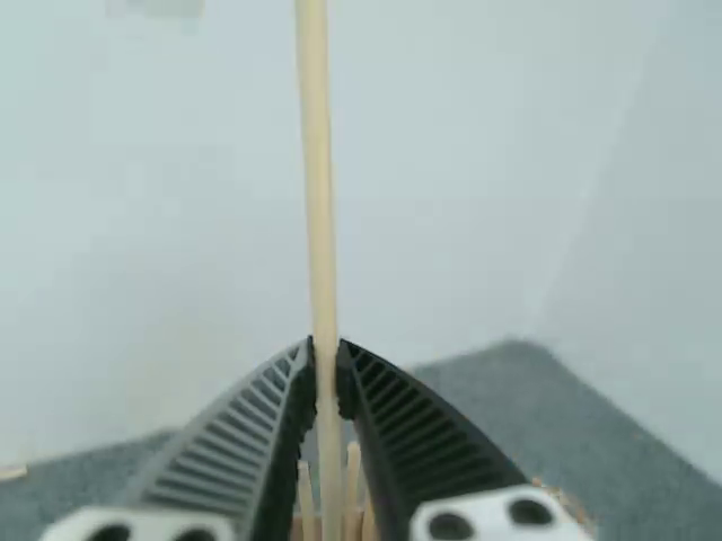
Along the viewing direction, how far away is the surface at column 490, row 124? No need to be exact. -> It's 50 centimetres away.
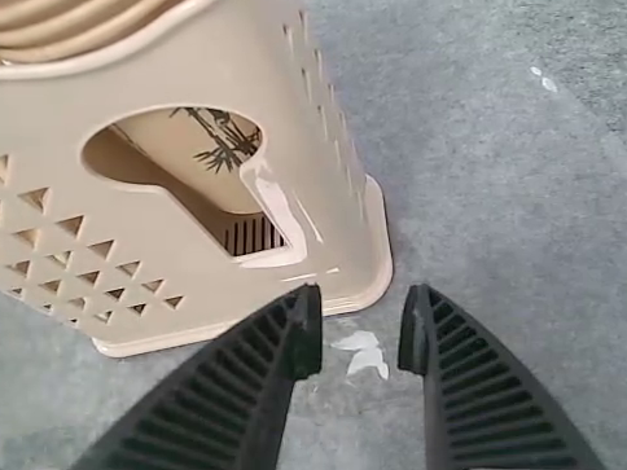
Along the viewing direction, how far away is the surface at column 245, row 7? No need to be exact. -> It's 13 centimetres away.
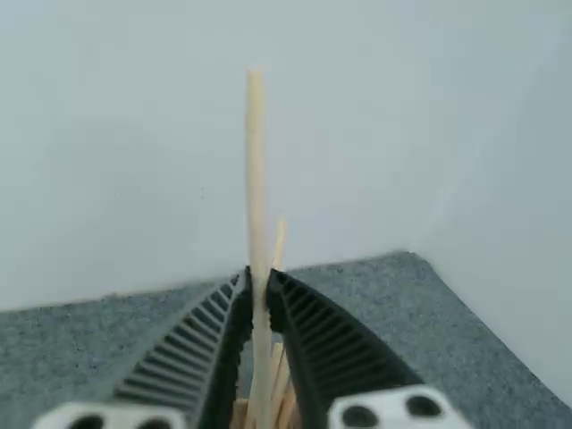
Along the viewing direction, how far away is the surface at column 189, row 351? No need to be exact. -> It's 9 centimetres away.
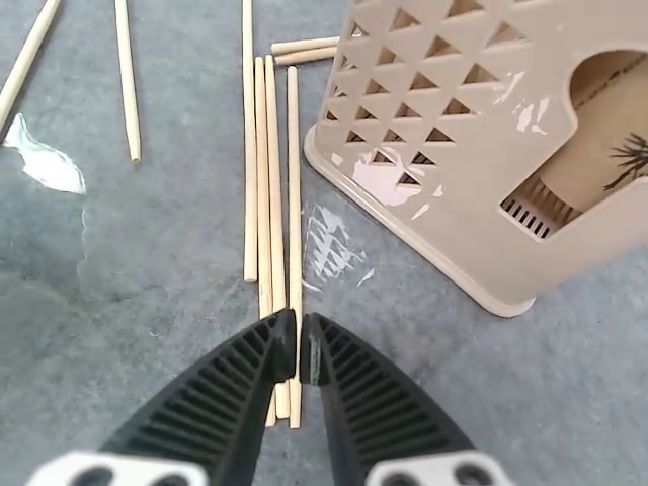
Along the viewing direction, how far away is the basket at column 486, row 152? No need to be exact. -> It's 17 centimetres away.
